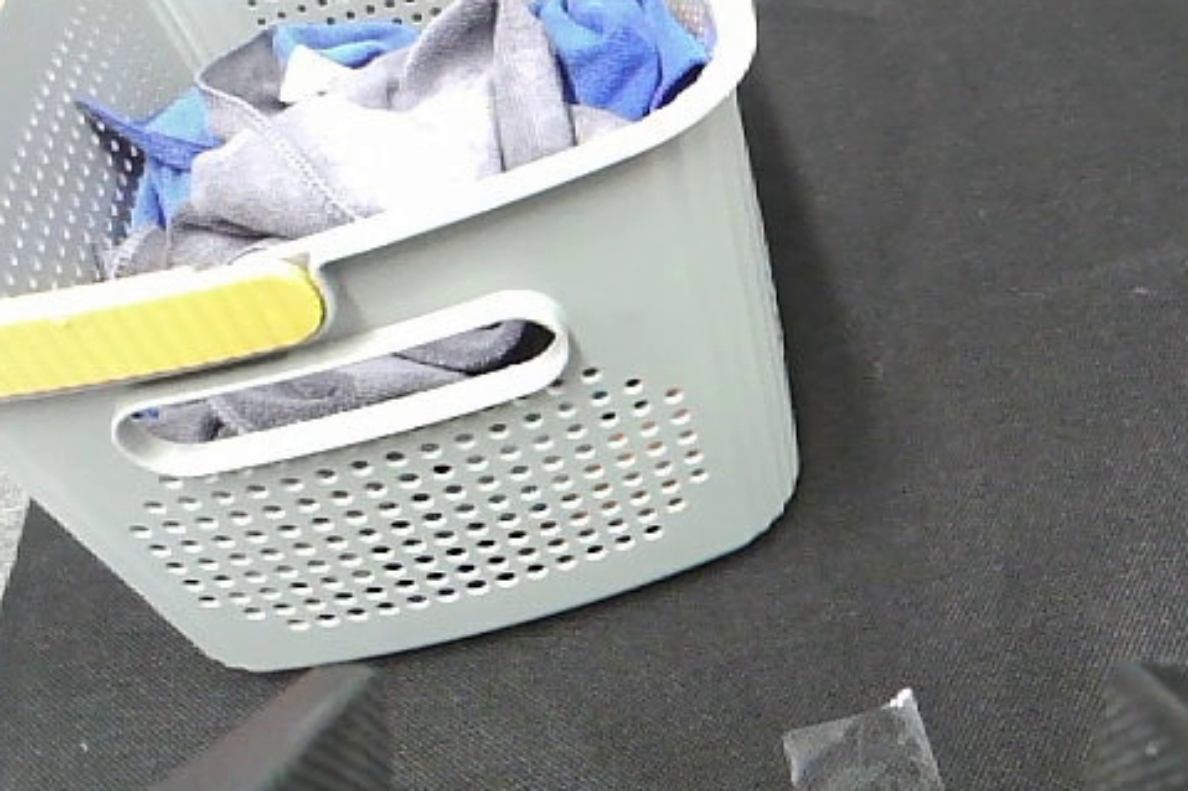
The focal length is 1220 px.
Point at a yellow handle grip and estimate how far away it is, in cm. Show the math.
Pixel: (137, 333)
Endpoints: (128, 280), (143, 381)
Size in pixels = √((143 − 128)² + (381 − 280)²) = 102 px
Actual size ≈ 2.5 cm
Depth = focal length × actual size / size in pixels = 1220 × 2.5 / 102 = 29.9 cm
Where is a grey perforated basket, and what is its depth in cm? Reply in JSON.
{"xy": [524, 487], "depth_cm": 37.8}
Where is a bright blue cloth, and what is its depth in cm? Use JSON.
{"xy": [608, 43], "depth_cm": 50.2}
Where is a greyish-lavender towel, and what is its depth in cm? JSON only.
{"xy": [385, 125], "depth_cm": 44.2}
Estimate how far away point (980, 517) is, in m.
0.44
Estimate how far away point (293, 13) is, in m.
0.61
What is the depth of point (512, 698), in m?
0.42
